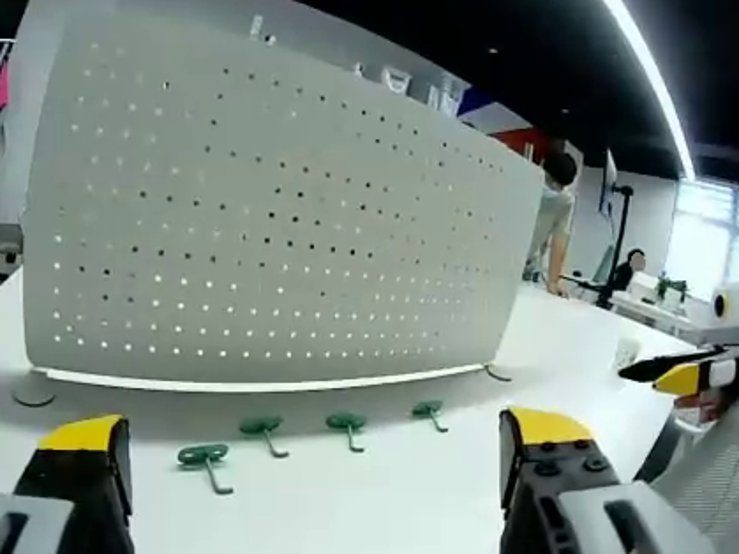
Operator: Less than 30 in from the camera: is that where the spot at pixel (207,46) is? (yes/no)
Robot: Yes.
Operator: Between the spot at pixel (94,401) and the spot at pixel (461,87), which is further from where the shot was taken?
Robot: spot at pixel (461,87)
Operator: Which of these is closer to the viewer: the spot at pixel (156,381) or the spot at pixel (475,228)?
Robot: spot at pixel (156,381)
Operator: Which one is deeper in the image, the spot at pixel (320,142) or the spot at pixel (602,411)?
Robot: spot at pixel (602,411)
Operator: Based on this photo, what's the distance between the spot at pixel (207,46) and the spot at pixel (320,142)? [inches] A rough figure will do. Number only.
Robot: 6
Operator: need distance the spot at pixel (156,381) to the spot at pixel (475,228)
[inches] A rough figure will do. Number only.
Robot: 18
